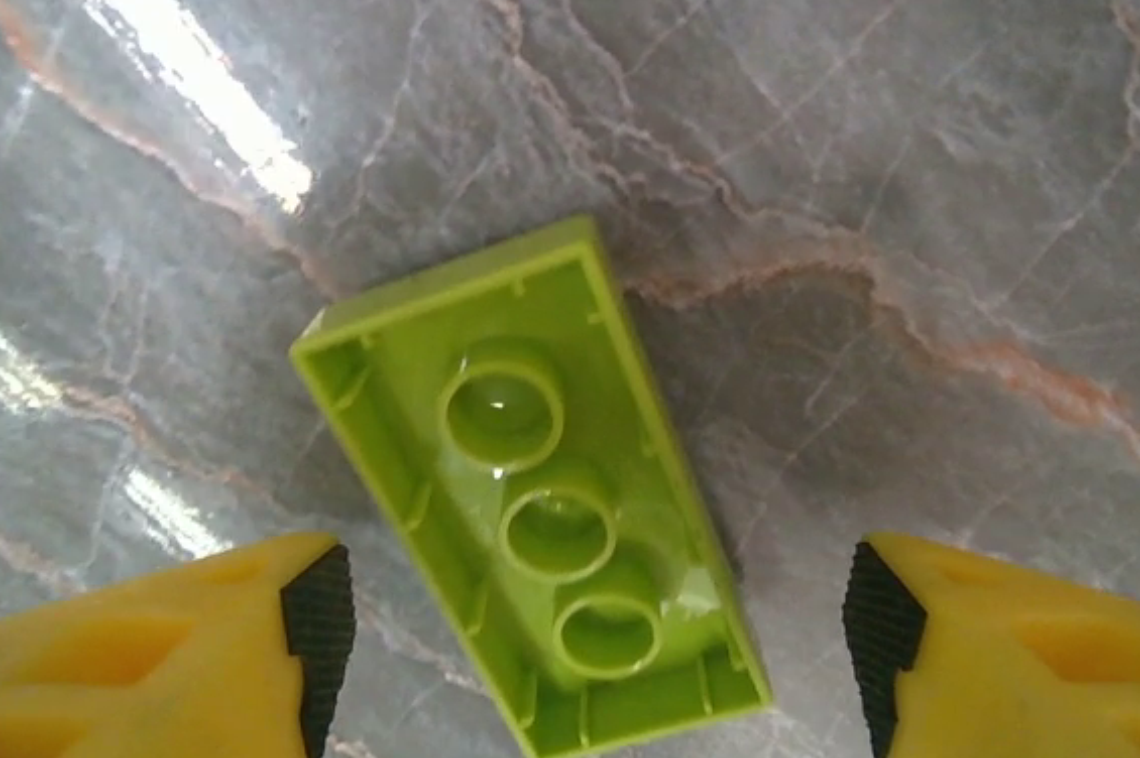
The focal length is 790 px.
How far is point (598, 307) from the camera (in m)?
0.080
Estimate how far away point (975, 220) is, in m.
0.086
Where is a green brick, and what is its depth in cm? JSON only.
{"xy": [487, 390], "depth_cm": 8.4}
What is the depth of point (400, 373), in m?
0.083
